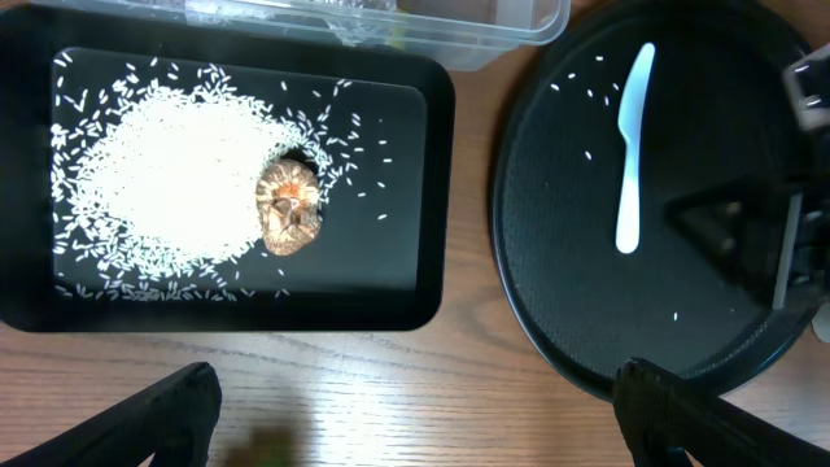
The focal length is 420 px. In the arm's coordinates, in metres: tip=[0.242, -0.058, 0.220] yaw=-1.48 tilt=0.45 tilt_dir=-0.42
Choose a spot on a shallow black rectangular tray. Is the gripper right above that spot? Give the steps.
Shallow black rectangular tray: pixel (365, 276)
Where the gripper would land: (347, 257)
Error right in the image ≈ 0.013 m
Error up in the image ≈ -0.015 m
Image right, in the arm's axes = (cos(yaw), sin(yaw)) = (cos(-1.48), sin(-1.48)) = (0.091, -0.996)
Image up, in the arm's axes = (-sin(yaw), cos(yaw)) = (0.996, 0.091)
Move = error right * image right + error up * image up = 0.013 * (0.091, -0.996) + (-0.015) * (0.996, 0.091) = (-0.014, -0.014) m
Goal = tip + move = (0.242, -0.058) + (-0.014, -0.014) = (0.228, -0.072) m
Distance to move = sqrt((-0.014)^2 + (-0.014)^2) = 0.01980 m
Lined up (within 0.02 m)? 0.01980 < 0.02, so yes
